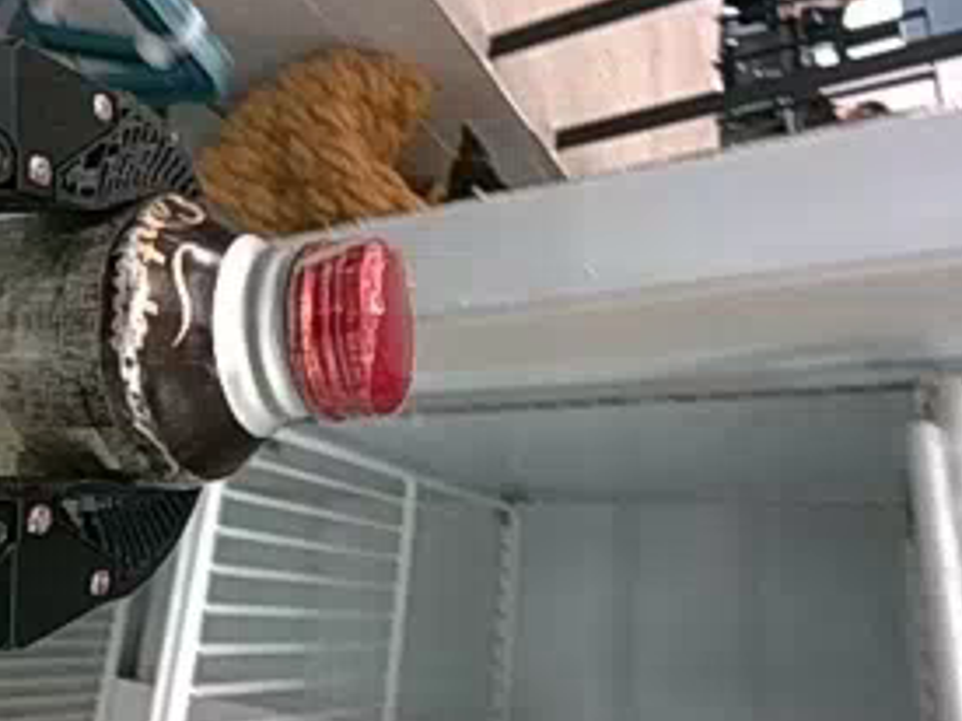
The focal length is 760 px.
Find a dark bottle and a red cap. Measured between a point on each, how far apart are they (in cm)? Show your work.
Dark bottle: pixel (57, 348), depth ≈ 12.9 cm
Red cap: pixel (351, 316), depth ≈ 12.9 cm
Gap in the image plane ≈ 5.0 cm
Depth gap = 12.9 - 12.9 = 0.0 cm
Straight-line distance = √(gap in the image plane² + depth gap²) = √(5.0² + 0.0²) = 5.0 cm
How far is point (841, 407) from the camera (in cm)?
28.2
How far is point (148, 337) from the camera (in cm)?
12.7
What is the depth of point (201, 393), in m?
0.132
